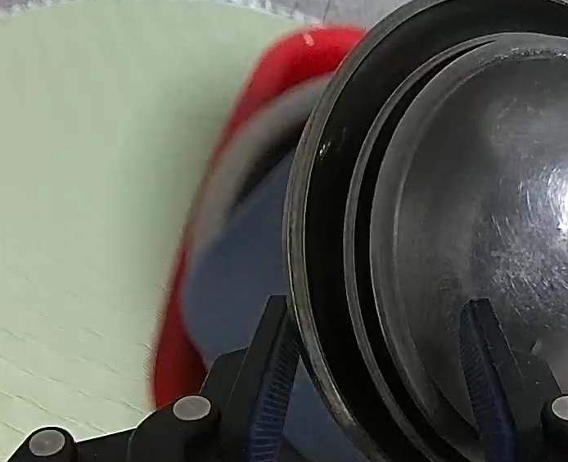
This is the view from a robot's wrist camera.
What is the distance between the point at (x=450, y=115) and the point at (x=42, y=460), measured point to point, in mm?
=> The point at (x=42, y=460) lies at a distance from the point at (x=450, y=115) of about 121 millimetres.
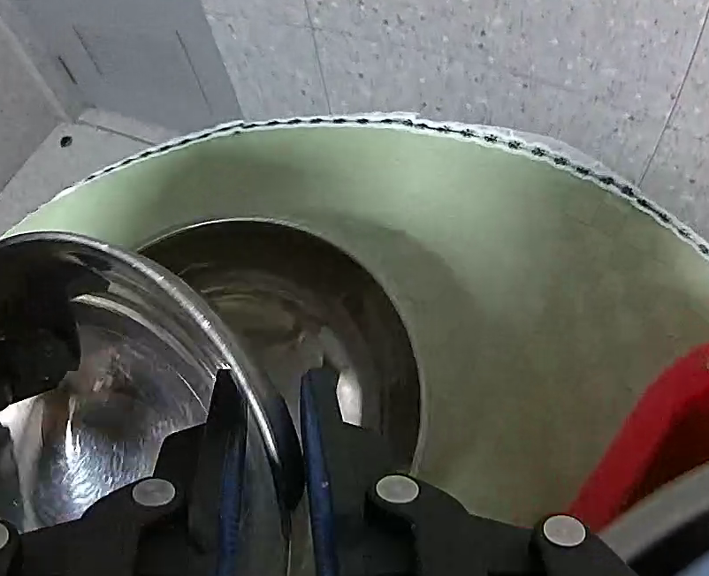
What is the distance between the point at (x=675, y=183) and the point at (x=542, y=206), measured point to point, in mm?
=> The point at (x=542, y=206) lies at a distance from the point at (x=675, y=183) of about 670 millimetres.
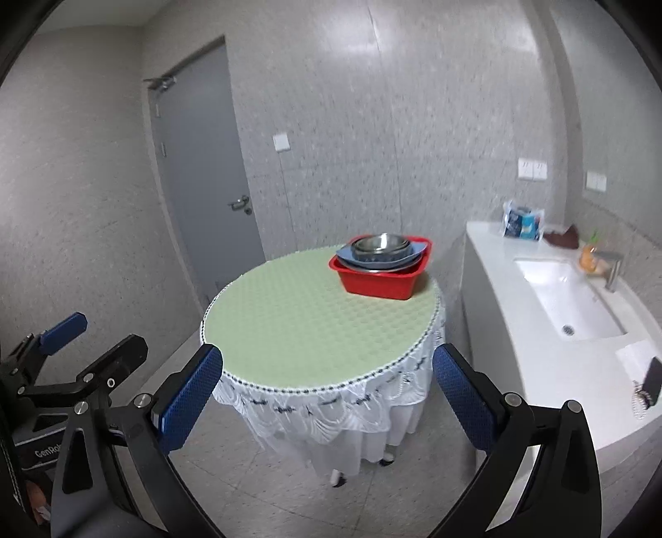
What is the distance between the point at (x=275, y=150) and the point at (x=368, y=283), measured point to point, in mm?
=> The point at (x=368, y=283) lies at a distance from the point at (x=275, y=150) of about 1003 millimetres.
